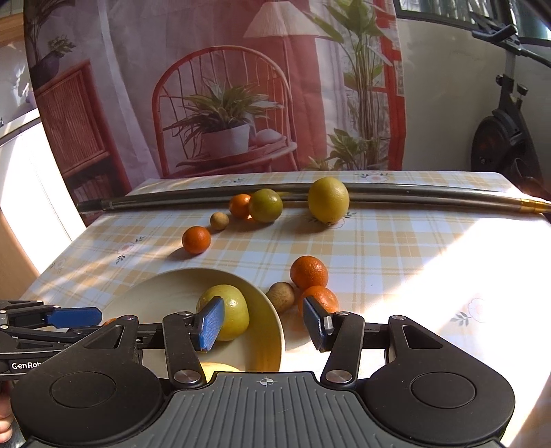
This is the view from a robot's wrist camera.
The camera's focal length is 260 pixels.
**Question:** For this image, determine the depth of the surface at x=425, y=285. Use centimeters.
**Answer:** 22.0

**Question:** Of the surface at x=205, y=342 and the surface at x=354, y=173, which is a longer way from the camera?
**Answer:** surface at x=354, y=173

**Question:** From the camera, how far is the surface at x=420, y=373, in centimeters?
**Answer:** 5.1

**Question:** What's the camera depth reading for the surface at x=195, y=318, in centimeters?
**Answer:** 10.4

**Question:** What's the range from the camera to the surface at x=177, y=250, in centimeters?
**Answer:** 34.6

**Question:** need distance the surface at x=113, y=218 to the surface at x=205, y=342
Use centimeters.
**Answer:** 50.1

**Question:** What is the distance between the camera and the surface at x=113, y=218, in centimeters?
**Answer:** 48.6

